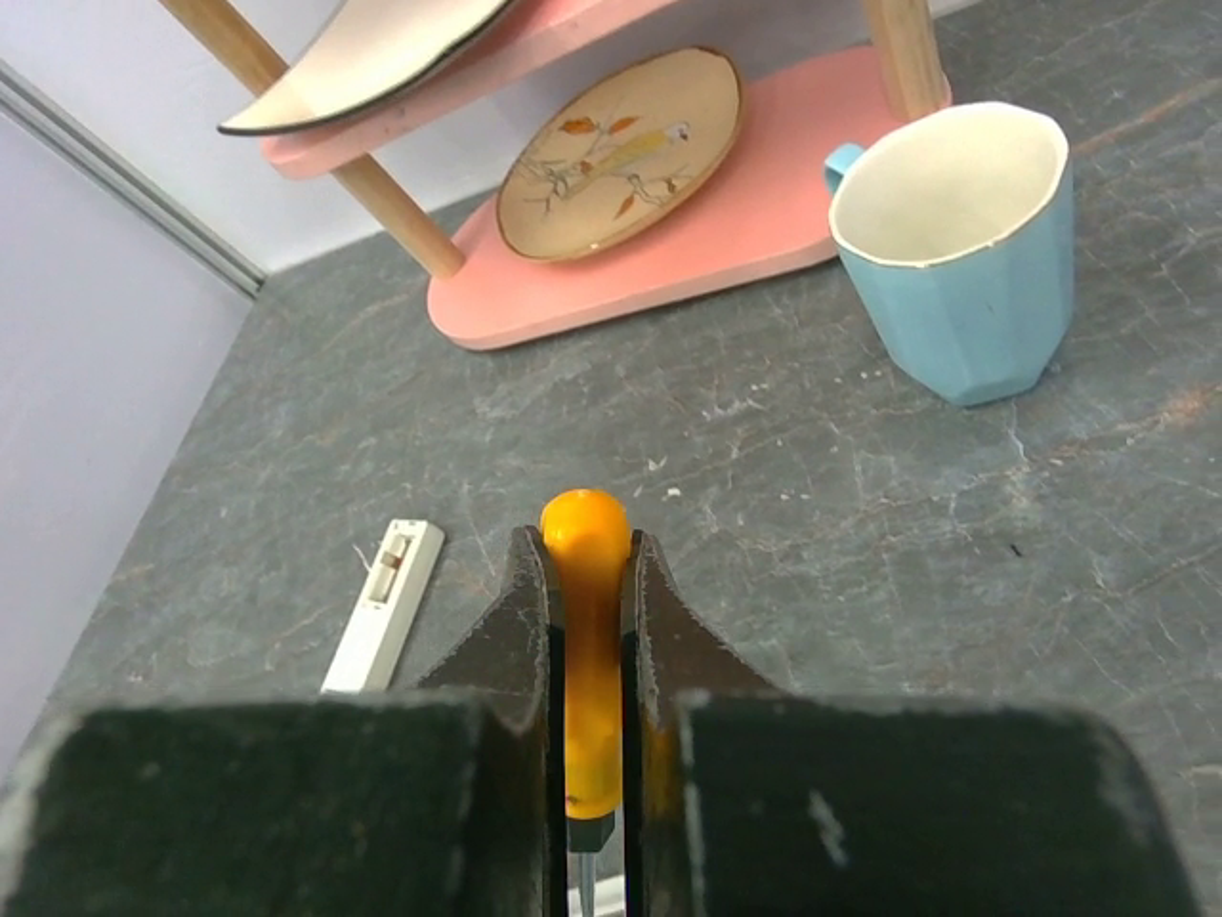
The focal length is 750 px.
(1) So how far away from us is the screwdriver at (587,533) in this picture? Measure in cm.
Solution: around 12.5 cm
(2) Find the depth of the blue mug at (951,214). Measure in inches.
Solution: around 12.5 in
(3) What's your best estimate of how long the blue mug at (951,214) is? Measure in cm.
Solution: around 12.2 cm
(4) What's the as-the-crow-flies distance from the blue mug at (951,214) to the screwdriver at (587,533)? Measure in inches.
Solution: around 10.6 in
